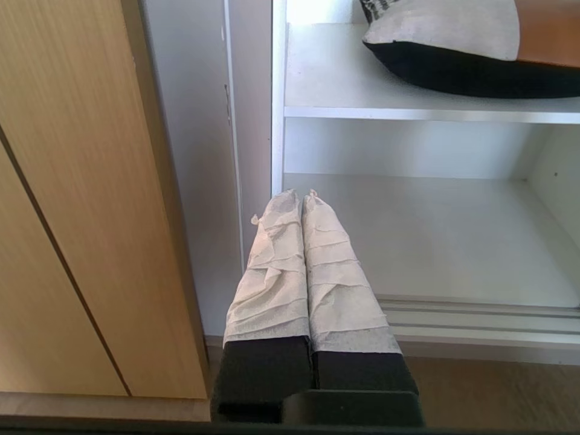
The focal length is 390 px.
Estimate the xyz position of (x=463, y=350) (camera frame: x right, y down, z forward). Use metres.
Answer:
(0.380, 0.293, 0.894)

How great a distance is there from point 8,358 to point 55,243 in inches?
14.26

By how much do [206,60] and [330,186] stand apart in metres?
0.755

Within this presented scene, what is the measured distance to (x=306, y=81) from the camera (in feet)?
2.354

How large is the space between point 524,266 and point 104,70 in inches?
39.51

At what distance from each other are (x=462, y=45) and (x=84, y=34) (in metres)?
0.508

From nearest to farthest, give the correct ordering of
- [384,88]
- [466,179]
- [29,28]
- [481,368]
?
1. [29,28]
2. [384,88]
3. [481,368]
4. [466,179]

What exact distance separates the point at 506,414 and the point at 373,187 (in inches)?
25.22

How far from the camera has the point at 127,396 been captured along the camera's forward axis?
2.589 feet

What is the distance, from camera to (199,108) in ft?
1.658

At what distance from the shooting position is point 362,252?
3.264 ft

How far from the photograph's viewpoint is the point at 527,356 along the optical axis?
0.911 meters

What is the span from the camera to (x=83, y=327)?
0.630 m

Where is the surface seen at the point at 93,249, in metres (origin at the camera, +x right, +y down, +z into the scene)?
(-0.264, 0.042, 0.512)

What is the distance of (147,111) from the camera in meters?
0.400

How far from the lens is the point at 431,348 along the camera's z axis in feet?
2.914

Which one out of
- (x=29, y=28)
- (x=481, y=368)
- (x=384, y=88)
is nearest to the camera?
(x=29, y=28)

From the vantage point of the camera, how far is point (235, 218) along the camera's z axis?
2.076 ft

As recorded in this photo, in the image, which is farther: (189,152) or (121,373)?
(121,373)

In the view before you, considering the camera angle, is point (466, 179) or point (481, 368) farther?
point (466, 179)

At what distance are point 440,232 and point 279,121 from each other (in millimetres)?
624

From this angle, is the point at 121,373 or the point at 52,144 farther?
the point at 121,373

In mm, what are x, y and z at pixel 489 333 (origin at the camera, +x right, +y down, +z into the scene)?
(418, 243, 857)
